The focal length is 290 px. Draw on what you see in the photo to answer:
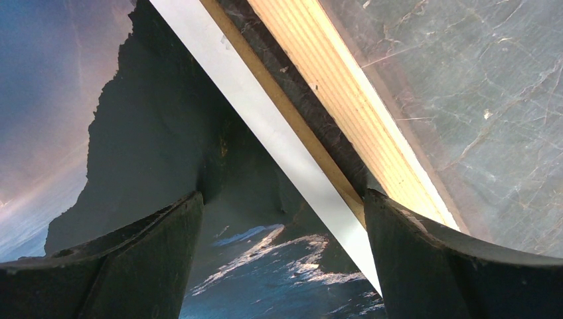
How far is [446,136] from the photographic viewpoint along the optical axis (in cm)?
13.5

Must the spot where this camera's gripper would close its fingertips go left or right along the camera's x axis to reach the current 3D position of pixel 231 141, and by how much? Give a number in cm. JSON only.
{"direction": "left", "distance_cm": 2.4}

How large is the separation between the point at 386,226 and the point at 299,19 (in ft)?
0.29

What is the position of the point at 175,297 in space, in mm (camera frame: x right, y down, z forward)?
(-43, 53, 111)

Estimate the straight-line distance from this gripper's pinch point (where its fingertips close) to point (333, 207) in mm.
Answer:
28

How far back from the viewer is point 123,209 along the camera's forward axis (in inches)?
6.04

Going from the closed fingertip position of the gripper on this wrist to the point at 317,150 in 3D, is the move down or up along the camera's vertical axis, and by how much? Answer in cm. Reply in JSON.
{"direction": "up", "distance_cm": 2.3}

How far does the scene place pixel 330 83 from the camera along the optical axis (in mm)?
122

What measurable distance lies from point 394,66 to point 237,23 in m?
0.07

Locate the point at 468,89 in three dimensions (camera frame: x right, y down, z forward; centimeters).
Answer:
(8.0, -3.1, 12.5)

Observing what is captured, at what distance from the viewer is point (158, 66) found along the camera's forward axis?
4.73 inches

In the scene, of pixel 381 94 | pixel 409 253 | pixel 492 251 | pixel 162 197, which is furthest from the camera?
pixel 162 197

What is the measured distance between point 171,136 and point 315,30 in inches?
3.13

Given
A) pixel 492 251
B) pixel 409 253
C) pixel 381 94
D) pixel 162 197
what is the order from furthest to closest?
pixel 162 197, pixel 381 94, pixel 409 253, pixel 492 251

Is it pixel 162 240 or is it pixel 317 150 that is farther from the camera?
pixel 317 150

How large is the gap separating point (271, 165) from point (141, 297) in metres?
0.08

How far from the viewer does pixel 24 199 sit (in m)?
0.15

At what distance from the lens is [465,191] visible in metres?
0.15

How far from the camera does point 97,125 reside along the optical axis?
13.2cm

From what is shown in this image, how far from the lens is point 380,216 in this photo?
12.3cm

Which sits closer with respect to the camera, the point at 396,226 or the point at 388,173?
the point at 396,226

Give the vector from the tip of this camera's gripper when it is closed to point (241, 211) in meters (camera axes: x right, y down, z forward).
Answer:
(-0.022, 0.009, 0.004)

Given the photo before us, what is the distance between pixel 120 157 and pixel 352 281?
14.8 centimetres

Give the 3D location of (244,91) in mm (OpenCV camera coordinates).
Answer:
(-18, -30, 124)

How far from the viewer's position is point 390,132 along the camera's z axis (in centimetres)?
13.3

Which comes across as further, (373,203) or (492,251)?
(373,203)

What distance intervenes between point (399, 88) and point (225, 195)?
0.10m
